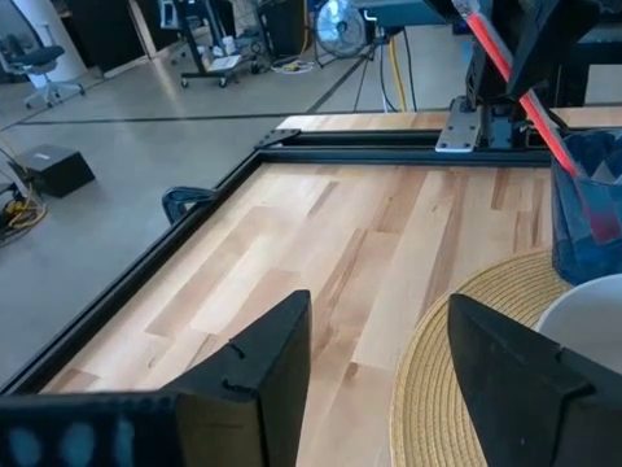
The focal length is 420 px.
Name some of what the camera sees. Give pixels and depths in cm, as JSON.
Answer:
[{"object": "blue cup", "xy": [612, 195], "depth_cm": 27.6}]

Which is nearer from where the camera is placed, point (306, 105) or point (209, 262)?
point (209, 262)

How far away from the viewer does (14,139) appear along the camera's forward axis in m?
3.93

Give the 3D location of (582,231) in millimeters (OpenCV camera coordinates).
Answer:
(211, -2, 308)

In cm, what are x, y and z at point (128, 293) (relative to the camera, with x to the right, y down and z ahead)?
(-20.2, 6.7, 48.5)

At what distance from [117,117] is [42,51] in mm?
1137

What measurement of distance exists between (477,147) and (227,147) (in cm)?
256.6

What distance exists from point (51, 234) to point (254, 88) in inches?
83.63

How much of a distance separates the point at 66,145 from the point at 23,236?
136.1 cm

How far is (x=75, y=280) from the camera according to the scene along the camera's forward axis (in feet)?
6.81

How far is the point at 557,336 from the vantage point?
25.9cm

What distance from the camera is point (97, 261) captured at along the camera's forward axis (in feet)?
7.11

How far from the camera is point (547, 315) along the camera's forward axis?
25.5cm

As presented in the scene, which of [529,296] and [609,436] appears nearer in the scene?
[609,436]

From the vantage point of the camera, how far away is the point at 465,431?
27.3cm

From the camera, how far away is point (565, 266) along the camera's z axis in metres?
0.34

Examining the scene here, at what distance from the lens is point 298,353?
87mm

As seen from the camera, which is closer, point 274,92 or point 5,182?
point 5,182
